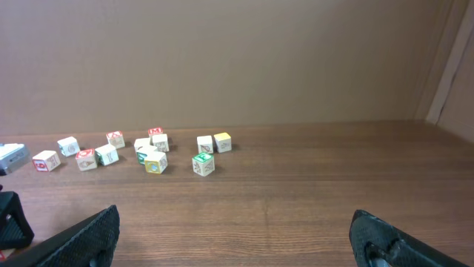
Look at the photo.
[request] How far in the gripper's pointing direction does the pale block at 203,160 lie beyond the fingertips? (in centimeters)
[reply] ~30.1 centimetres.
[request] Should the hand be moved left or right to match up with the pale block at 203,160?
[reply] Left.
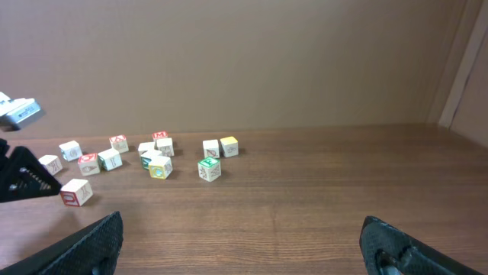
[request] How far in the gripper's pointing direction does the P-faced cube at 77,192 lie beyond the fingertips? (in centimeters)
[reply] ~23.6 centimetres.
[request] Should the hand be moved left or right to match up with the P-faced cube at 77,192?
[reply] Left.
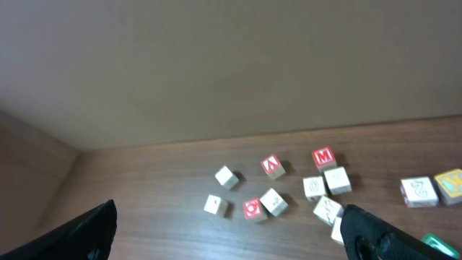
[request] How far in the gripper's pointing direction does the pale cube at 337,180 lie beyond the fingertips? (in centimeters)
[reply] ~22.3 centimetres.
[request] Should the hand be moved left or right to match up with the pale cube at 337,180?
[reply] Right.
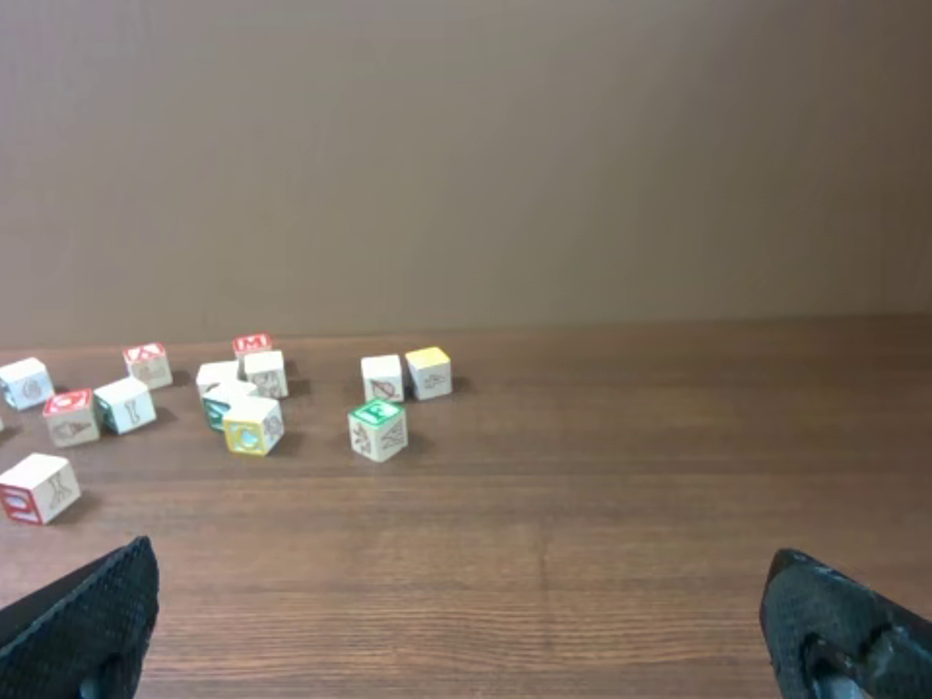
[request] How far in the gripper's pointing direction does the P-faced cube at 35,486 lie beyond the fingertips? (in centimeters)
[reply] ~23.6 centimetres.
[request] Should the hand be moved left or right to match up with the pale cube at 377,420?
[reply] Left.
